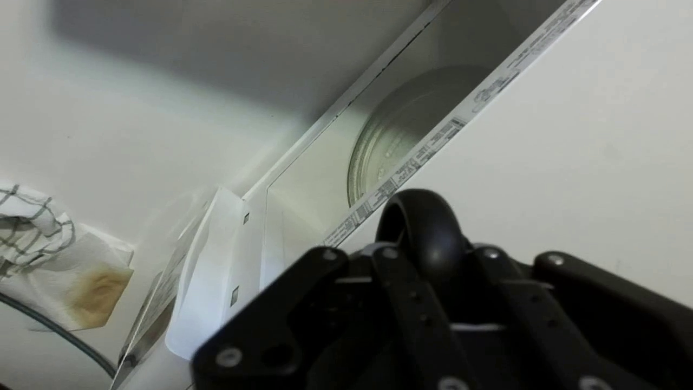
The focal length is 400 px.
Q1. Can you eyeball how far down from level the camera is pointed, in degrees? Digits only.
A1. 68

